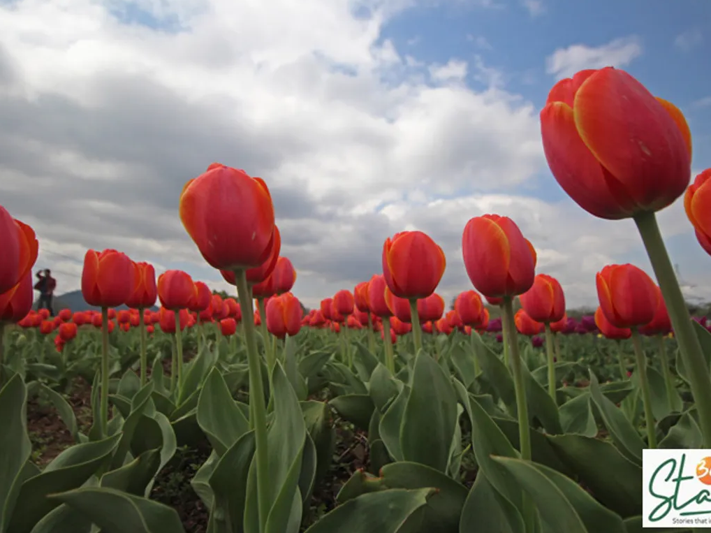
End to end, the orange-tinged petal near (633, 137) spans about six centimetres.
To fit around the orange-tinged petal near (633, 137), the fingers should spread four centimetres.
Comparing the tulip flower near (629, 183) and the tulip stem near (257, 406), the smaller distance from the camera belongs to the tulip flower.
